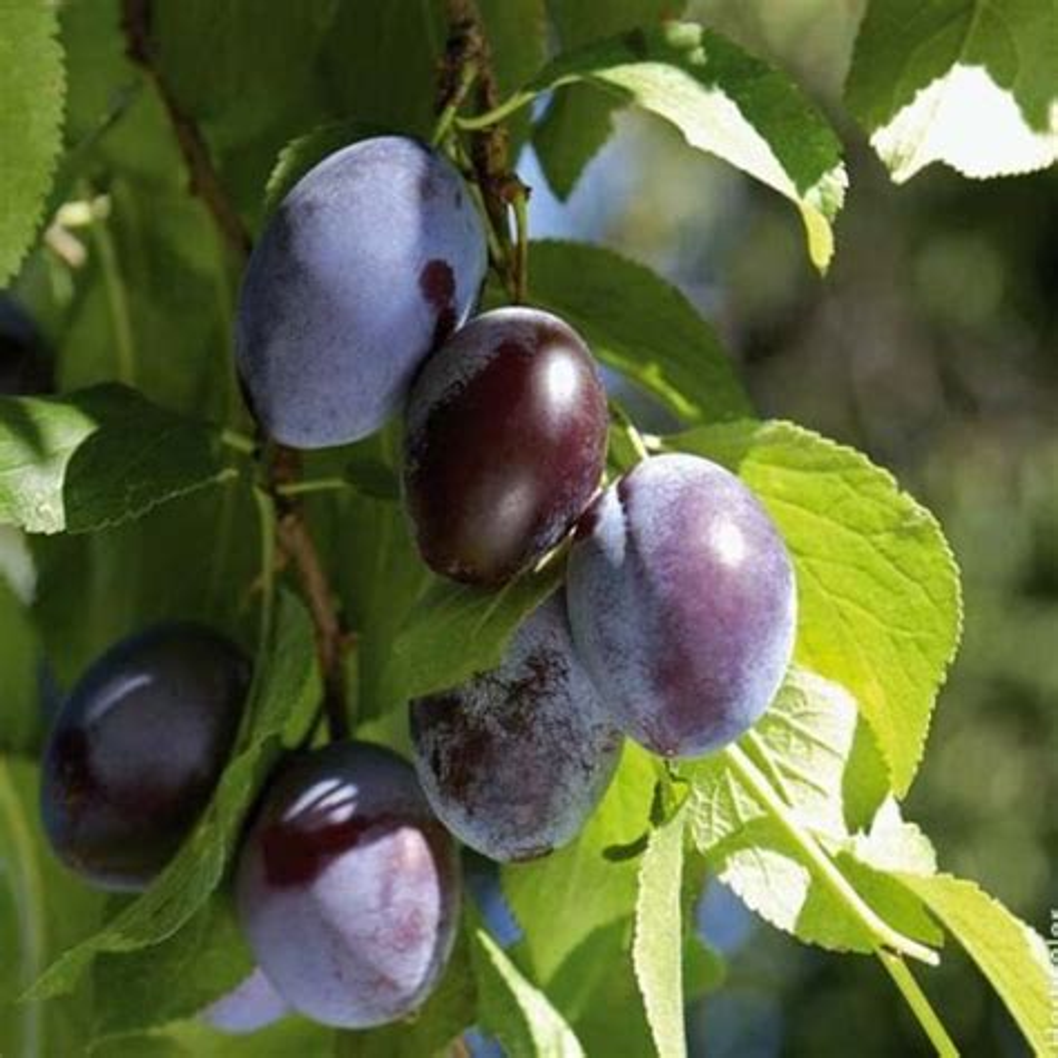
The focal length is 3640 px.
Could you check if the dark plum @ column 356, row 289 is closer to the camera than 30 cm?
No.
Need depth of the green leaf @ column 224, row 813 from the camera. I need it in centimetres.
~55.2 cm.
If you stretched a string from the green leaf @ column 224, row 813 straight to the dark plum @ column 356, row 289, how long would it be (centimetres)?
~8.8 cm.
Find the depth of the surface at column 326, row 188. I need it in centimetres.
~52.3 cm.
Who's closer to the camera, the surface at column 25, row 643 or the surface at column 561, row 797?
The surface at column 561, row 797.
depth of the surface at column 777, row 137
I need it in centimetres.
~53.1 cm.
